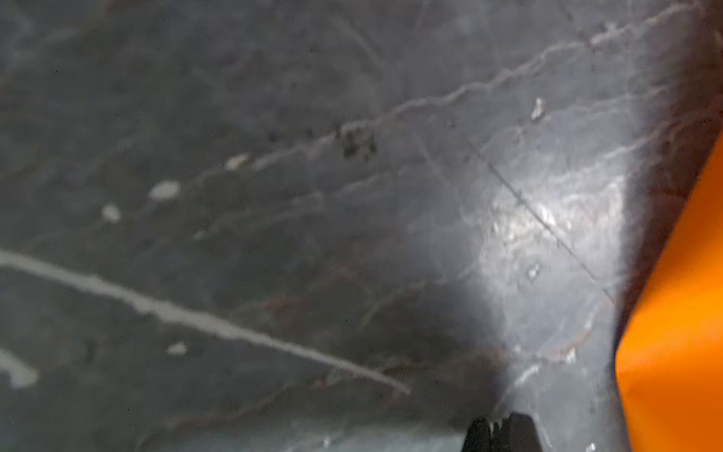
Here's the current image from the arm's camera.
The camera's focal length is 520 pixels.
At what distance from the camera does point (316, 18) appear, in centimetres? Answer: 6.7 cm
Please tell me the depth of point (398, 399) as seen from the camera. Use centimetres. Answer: 9.9 cm
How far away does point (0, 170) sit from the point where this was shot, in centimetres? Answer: 7.7 cm
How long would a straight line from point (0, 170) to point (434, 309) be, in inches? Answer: 2.4 in
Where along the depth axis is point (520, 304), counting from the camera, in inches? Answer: 3.5 in
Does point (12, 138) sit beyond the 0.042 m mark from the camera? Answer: yes
